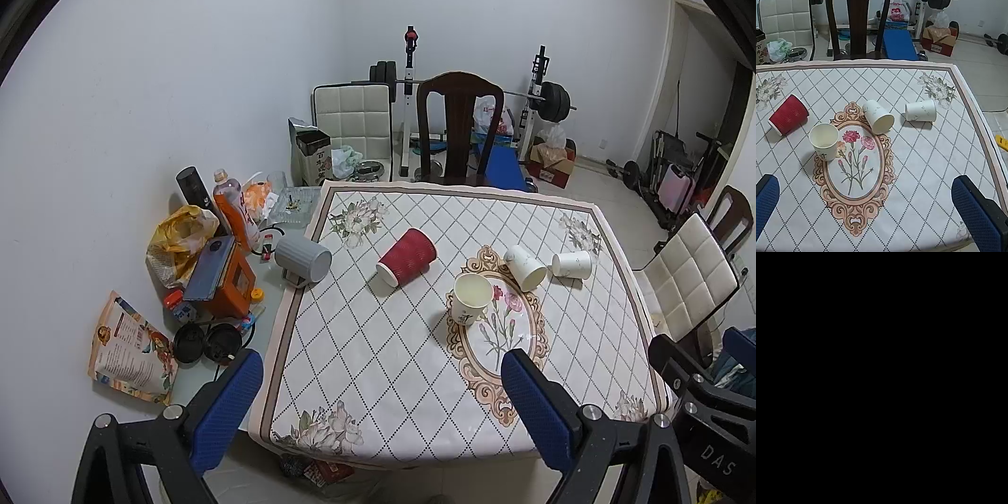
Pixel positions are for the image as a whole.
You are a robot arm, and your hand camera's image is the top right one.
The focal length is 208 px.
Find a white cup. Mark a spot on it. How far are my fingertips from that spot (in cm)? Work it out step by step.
Where the fingertips would meet: pixel (866, 173), depth ≈ 12.9 cm
White cup: pixel (878, 116), depth ≈ 57.6 cm
Ahead = object depth - fingertip depth = 57.6 - 12.9 = 44.7 cm
Right of the fingertips ≈ 3.8 cm
Down from the fingertips ≈ -3.6 cm
Straight-line distance = sqrt(ahead^2 + right^2 + down^2) = sqrt(44.7^2 + 3.8^2 + (-3.6)^2) = 45.0 cm
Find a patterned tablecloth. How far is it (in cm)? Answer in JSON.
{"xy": [934, 191], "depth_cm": 50.6}
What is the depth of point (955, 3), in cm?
227.9
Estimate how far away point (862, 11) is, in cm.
126.8
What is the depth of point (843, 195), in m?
0.49
